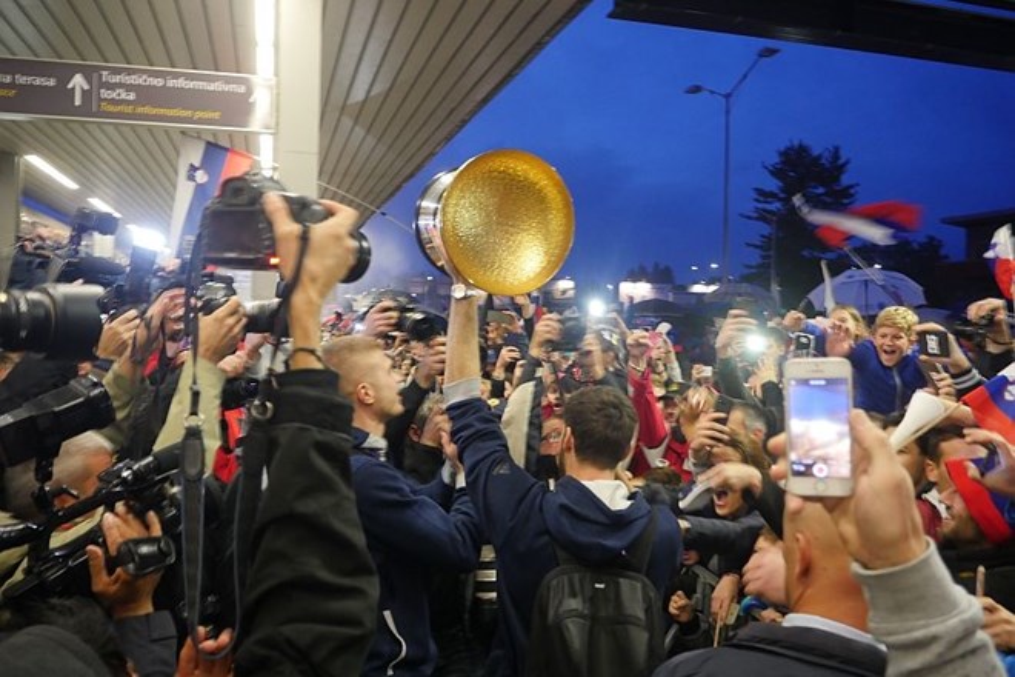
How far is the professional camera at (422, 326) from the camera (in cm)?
373.0
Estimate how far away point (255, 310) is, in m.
2.275
